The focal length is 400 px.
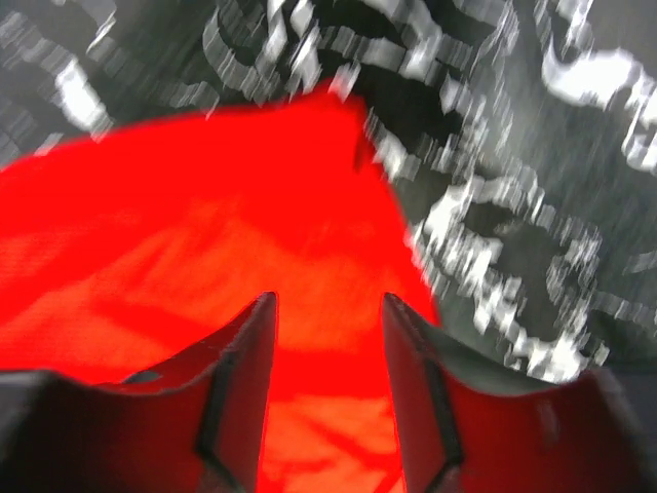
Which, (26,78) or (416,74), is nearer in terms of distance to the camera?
(416,74)

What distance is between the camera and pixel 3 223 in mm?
255

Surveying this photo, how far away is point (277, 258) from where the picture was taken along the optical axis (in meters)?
0.231

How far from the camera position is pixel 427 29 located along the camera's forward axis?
0.162 m

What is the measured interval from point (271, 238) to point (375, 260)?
0.193 ft

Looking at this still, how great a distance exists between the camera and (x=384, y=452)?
29.9cm

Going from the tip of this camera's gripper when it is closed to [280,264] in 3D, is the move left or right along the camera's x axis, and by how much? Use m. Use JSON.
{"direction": "left", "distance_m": 0.028}

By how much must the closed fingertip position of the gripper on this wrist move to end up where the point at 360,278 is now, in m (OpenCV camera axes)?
(0.018, -0.004, 0.079)

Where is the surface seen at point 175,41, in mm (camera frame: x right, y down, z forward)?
(-72, -95, 181)

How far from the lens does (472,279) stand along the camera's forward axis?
21.6 centimetres

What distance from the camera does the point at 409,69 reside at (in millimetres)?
171

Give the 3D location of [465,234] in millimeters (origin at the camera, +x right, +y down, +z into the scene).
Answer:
(67, -8, 204)

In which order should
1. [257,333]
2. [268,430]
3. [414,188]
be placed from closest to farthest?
[257,333]
[414,188]
[268,430]

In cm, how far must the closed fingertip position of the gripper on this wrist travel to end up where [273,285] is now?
9.8

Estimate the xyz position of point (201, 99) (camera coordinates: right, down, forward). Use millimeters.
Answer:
(-63, -73, 193)

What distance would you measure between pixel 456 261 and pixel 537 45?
10.4 cm

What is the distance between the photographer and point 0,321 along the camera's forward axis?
303mm

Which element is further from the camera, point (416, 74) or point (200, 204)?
point (200, 204)

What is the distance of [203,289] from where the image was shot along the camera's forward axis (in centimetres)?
25.3

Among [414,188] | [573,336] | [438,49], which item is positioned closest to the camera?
[438,49]

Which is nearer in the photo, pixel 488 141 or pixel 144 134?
pixel 488 141

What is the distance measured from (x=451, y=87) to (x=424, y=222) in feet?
0.212

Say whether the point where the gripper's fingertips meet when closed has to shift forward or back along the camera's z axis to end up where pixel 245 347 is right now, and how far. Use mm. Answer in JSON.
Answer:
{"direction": "back", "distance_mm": 51}

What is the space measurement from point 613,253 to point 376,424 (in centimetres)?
18.6

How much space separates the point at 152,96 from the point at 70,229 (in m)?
0.110

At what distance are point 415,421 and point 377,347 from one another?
15.7 centimetres

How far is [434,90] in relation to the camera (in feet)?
0.568
